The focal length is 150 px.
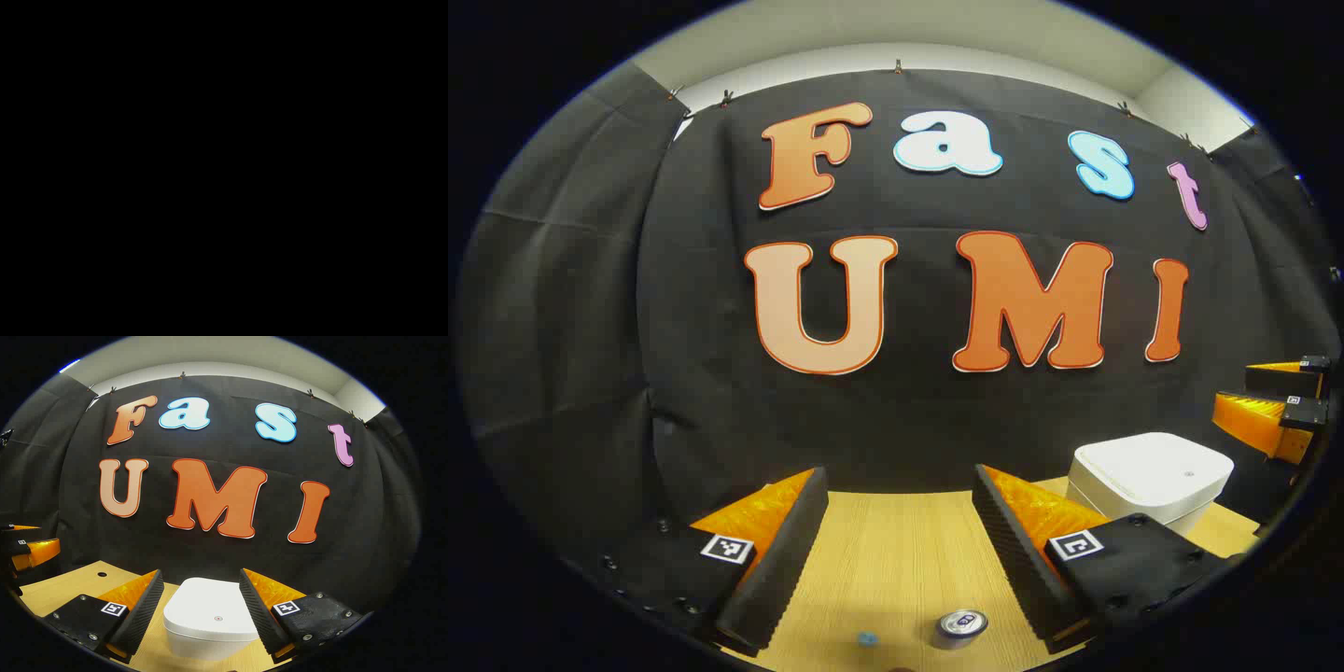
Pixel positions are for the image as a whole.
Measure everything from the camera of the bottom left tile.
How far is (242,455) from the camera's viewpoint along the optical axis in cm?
51.9

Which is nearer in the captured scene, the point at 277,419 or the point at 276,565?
the point at 277,419

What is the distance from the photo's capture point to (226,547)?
57.5 cm

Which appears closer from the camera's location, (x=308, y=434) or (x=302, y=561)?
(x=308, y=434)

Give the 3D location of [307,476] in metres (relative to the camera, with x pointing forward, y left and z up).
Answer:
(0.525, -0.341, 0.125)

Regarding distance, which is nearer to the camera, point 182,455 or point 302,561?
point 182,455

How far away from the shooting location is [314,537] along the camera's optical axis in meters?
0.567

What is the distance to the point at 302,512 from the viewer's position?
0.548 metres

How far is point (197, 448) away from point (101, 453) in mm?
508

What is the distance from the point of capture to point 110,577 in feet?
1.657

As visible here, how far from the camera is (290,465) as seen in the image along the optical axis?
1.711ft

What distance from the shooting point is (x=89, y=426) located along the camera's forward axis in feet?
1.410

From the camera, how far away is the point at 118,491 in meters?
0.542

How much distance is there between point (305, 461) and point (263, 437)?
0.196 metres

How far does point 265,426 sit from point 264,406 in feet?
0.396

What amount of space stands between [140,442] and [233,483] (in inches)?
17.23

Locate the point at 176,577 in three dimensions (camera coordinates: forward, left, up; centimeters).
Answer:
(61.3, 21.9, -40.3)

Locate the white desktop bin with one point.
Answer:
(210, 623)
